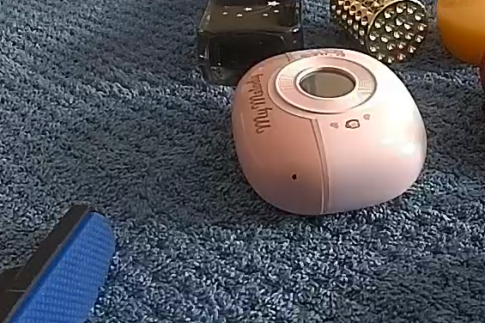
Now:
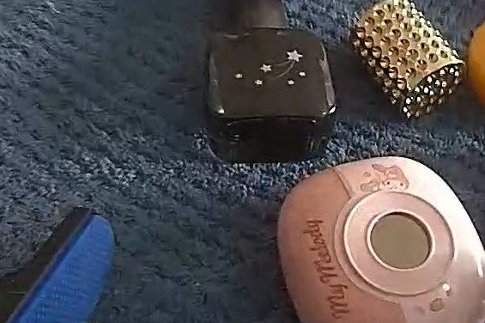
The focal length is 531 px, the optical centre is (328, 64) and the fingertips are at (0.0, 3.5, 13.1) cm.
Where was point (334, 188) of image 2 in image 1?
[280, 60]
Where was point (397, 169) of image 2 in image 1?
[339, 52]
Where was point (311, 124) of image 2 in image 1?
[278, 40]
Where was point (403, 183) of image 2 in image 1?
[340, 55]
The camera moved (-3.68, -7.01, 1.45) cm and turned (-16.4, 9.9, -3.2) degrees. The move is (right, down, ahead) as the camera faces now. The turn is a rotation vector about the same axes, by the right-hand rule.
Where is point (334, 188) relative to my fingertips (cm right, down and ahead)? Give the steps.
Match in image 1: (280, 60)
Lens distortion: small
Corrected for the turn = (280, 60) rotated by (16.4, -9.9, 3.2) degrees = (185, -105)
Parallax in y = -105 - 188 = -293 px
Pixels from centre = -105 - 64 = -169 px
Depth = (focal length * move down - pixels from centre * move ahead) / parallax = (531 * (-7.01) - (-169) * 1.45) / (-293) = (-3722.31 - (-245.05)) / (-293) = -3477.26 / (-293) = 11.9 cm
Right of the camera = (x - centre x) * depth / focal length = (334 - 328) * 11.9 / 531 = 0.1 cm
Down from the camera = (y - centre y) * depth / focal length = (188 - 64) * 11.9 / 531 = 2.8 cm
Offset = (right, down, depth) - fingertips = (0.1, 2.8, 11.9) - (0.0, 3.5, 13.1) = (0.1, -0.7, -1.2) cm
Is that point where the fingertips would close? yes
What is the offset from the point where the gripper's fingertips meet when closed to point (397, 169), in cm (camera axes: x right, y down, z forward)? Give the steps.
Match in image 1: (339, 52)
Lens distortion: small
Corrected for the turn = (339, 52) rotated by (16.4, -9.9, 3.2) degrees = (249, -109)
Parallax in y = -109 - 169 = -278 px
Pixels from centre = -109 - 64 = -173 px
Depth = (focal length * move down - pixels from centre * move ahead) / parallax = (531 * (-7.01) - (-173) * 1.45) / (-278) = (-3722.31 - (-250.85)) / (-278) = -3471.46 / (-278) = 12.5 cm
Right of the camera = (x - centre x) * depth / focal length = (397 - 328) * 12.5 / 531 = 1.6 cm
Down from the camera = (y - centre y) * depth / focal length = (169 - 64) * 12.5 / 531 = 2.5 cm
Offset = (right, down, depth) - fingertips = (1.6, 2.5, 12.5) - (0.0, 3.5, 13.1) = (1.6, -1.0, -0.6) cm
Is that point where the fingertips would close? maybe
